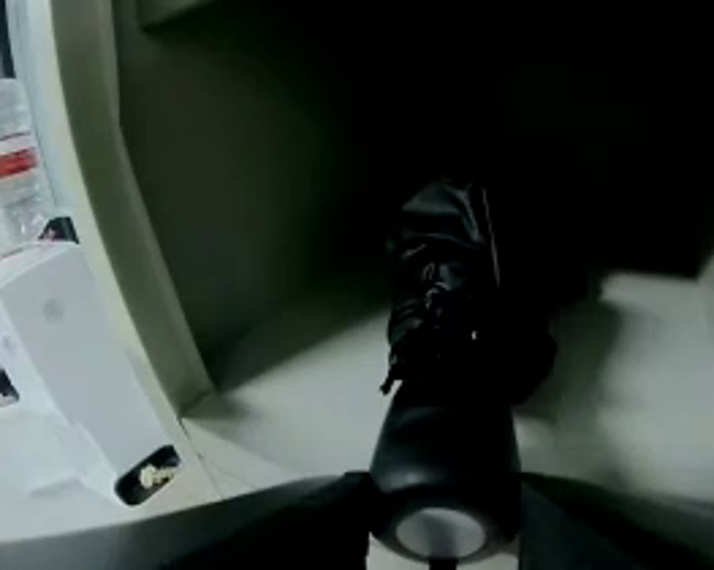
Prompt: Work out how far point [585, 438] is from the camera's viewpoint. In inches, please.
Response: 6.1 inches

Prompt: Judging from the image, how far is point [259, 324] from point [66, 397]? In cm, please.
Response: 113.2 centimeters

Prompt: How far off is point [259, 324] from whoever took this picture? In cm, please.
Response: 28.5 centimeters

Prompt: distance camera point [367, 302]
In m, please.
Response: 0.289 meters

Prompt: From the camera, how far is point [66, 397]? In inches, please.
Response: 42.0 inches

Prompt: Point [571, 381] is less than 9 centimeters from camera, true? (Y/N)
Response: N

